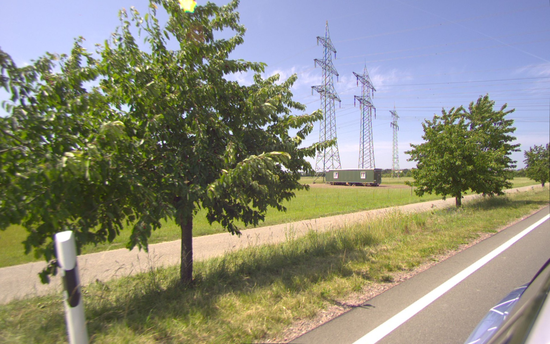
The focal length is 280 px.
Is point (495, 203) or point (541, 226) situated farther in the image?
point (495, 203)

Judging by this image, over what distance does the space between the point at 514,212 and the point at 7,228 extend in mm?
13896

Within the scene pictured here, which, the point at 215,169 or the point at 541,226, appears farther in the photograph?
the point at 541,226

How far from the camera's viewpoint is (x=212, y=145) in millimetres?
4362

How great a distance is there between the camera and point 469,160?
14149mm

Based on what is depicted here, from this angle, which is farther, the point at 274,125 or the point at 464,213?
the point at 464,213

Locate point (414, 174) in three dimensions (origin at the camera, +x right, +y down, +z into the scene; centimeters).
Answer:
(787, 29, 1566)

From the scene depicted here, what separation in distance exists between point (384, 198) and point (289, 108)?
24312 mm

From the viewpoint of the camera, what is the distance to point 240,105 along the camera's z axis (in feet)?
16.8

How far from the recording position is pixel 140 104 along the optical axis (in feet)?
14.2

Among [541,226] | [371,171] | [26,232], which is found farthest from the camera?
[371,171]

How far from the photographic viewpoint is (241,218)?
50.3ft

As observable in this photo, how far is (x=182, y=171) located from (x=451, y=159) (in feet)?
42.9

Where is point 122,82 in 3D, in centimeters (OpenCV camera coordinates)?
(-212, -118, 404)

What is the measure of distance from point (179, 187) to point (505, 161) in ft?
56.9

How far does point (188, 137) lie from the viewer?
488 centimetres

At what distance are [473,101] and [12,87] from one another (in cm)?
1806

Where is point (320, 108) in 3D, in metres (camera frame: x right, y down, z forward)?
(0.77, -0.92, 4.49)

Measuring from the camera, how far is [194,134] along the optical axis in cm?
397

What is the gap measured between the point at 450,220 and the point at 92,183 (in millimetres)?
10296

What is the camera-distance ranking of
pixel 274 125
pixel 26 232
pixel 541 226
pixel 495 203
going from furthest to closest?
pixel 495 203 → pixel 26 232 → pixel 541 226 → pixel 274 125

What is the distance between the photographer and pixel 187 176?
4112 millimetres

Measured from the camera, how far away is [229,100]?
530 cm
